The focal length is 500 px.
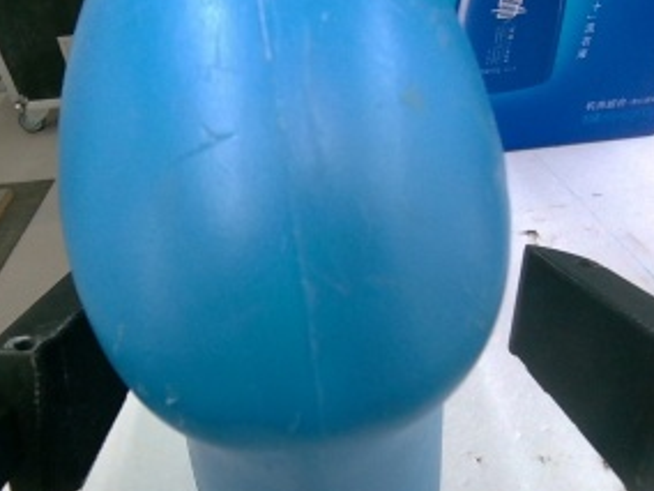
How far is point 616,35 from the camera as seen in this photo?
30.4 centimetres

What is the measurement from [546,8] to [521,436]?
0.758ft

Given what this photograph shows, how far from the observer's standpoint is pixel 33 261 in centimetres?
130.2

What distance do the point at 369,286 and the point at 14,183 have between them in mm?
1886

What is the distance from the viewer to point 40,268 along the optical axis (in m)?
1.28

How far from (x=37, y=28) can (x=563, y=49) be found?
1829 mm

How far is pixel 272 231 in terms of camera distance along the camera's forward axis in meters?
0.04

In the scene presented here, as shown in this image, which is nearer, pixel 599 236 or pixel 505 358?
pixel 505 358

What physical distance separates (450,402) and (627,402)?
0.431ft

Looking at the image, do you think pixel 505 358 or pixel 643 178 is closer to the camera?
pixel 505 358

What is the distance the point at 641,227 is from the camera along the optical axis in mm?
282

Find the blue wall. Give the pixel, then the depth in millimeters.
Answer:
(282, 204), 45 millimeters

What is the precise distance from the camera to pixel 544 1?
287mm

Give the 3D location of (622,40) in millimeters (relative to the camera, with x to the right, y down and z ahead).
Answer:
(172, -120, 307)

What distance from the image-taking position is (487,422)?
0.642ft

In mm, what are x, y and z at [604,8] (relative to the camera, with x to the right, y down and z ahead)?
(154, -133, 293)

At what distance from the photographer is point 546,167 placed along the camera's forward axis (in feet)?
1.09

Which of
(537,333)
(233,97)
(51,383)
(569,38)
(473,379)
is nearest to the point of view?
(233,97)
